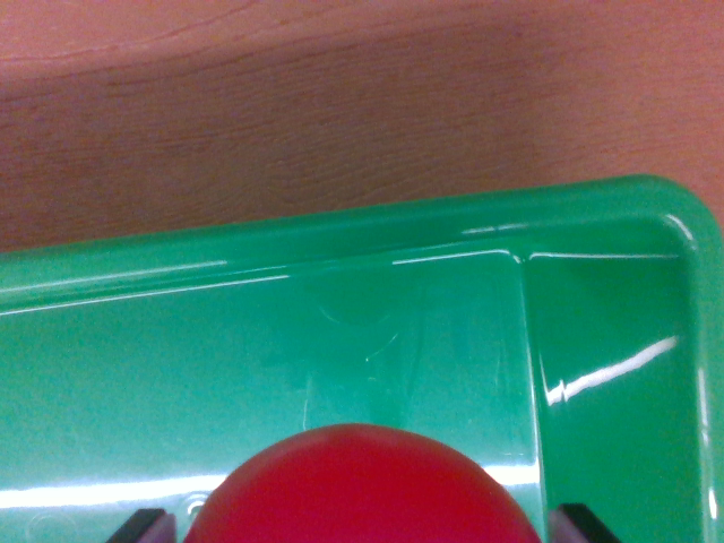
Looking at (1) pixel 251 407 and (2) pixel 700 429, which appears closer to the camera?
(2) pixel 700 429

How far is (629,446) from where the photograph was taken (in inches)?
10.07

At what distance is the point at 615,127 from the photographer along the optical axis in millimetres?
317

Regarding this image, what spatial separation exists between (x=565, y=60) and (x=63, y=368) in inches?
10.67

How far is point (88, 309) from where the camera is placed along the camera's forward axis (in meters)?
0.324

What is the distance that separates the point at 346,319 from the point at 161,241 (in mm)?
143

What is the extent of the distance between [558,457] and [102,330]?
22.2 centimetres

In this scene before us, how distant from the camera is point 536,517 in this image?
0.345 m

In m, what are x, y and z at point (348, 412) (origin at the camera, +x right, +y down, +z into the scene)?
(-0.009, 0.065, 0.336)

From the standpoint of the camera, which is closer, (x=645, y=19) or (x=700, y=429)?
(x=700, y=429)

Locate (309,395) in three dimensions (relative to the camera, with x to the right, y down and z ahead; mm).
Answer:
(-28, 56, 334)

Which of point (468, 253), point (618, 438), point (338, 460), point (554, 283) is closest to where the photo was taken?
point (338, 460)

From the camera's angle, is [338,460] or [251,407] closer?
[338,460]

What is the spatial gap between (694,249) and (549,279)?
4.18 inches

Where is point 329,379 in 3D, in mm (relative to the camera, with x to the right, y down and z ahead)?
(-18, 48, 332)

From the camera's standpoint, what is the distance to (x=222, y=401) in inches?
13.13

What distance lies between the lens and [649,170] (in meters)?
0.322

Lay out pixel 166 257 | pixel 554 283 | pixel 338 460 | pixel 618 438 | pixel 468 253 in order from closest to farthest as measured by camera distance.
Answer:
pixel 338 460 < pixel 166 257 < pixel 618 438 < pixel 554 283 < pixel 468 253

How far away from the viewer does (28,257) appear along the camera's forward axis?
196mm

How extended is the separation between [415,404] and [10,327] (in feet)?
0.635

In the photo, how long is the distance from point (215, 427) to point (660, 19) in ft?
0.909

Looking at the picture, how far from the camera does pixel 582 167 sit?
0.321 m

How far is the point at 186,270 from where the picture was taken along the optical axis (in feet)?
0.638
